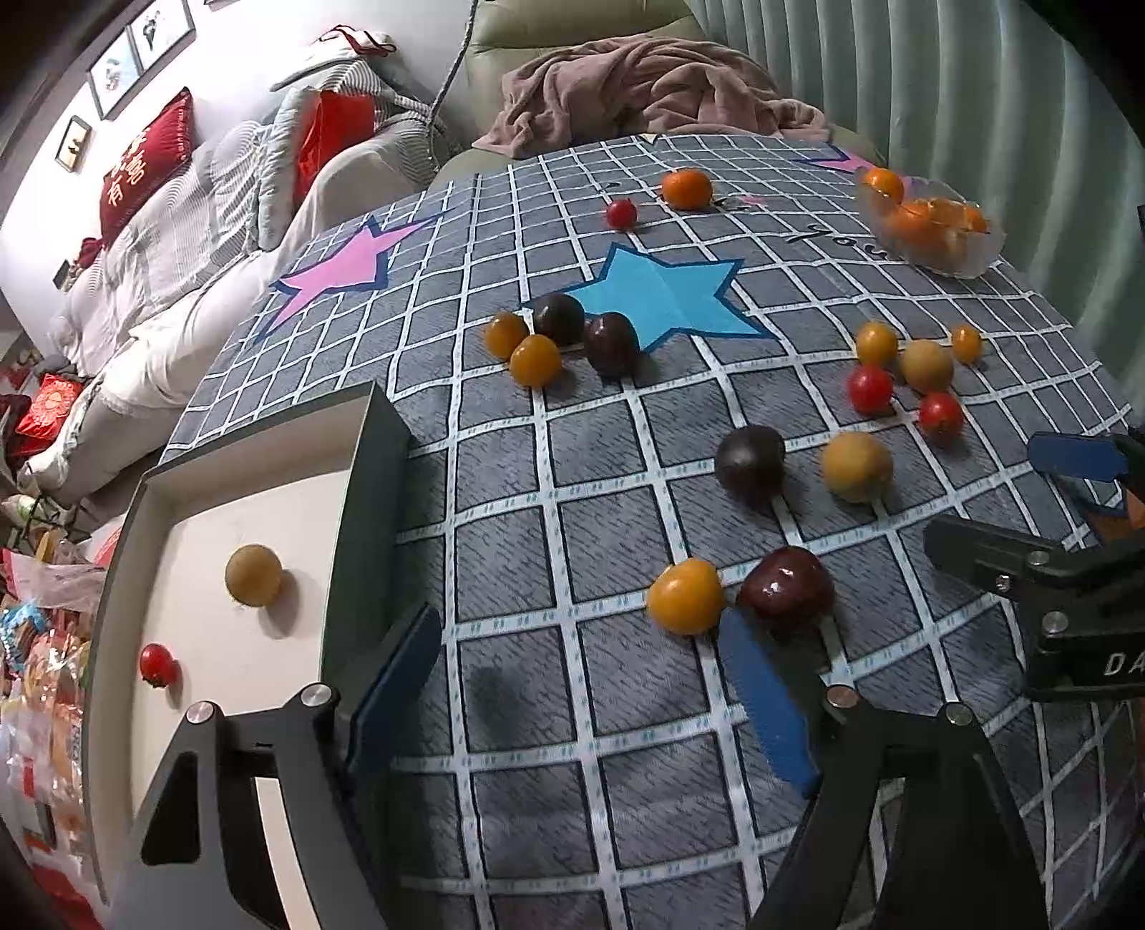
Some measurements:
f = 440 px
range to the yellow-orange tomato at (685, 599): 12 centimetres
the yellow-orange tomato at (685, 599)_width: 2 centimetres
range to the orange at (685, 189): 26 centimetres
